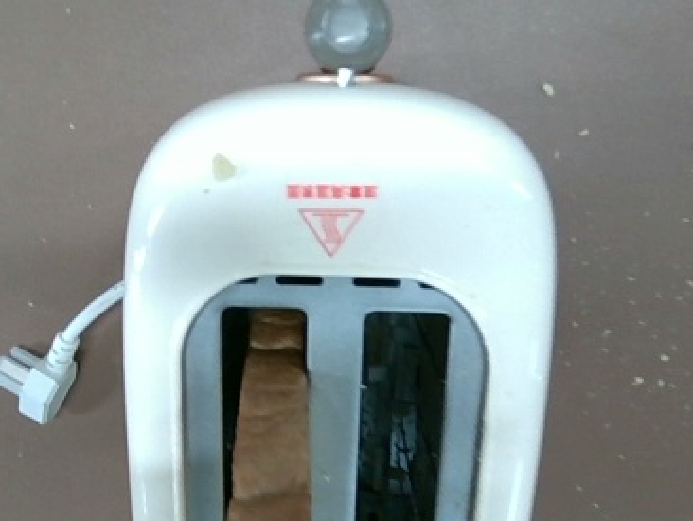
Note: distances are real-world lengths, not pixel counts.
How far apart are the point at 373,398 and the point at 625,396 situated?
0.210 metres

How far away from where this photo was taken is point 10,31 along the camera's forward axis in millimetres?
346

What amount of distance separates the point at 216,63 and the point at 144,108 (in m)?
0.041

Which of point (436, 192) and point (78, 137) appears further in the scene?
point (78, 137)

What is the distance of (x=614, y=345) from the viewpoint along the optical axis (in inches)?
14.98

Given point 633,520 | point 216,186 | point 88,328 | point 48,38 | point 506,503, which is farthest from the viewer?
point 633,520

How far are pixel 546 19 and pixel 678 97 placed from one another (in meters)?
0.072

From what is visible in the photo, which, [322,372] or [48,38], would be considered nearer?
[322,372]

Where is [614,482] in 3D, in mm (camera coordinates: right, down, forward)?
(145, 120, 396)

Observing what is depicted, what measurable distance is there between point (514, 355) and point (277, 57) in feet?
0.660

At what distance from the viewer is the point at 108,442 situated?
386 mm

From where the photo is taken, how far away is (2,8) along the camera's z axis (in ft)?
1.129

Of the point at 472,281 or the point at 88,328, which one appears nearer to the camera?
the point at 472,281

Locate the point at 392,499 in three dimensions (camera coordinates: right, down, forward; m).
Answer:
(0.015, 0.079, 0.238)

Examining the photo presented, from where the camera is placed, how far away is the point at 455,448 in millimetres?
220

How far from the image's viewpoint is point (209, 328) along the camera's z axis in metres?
0.212

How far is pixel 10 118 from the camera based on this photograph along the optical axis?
35.3 cm

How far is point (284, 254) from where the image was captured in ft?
0.667

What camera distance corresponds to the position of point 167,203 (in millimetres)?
200

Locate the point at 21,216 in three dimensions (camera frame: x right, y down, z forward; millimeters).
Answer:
(-164, -22, 362)

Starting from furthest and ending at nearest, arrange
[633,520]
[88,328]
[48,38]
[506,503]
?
1. [633,520]
2. [88,328]
3. [48,38]
4. [506,503]

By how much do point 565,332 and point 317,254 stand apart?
0.706 feet

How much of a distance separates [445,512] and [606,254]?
193 mm
